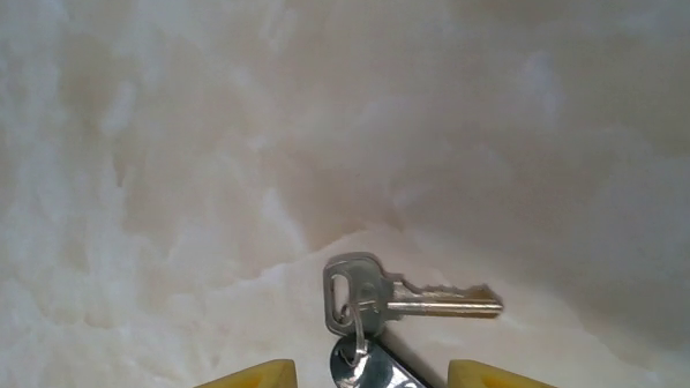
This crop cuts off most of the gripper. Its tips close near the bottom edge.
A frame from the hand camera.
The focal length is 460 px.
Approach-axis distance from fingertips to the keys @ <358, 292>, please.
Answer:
around 43 millimeters
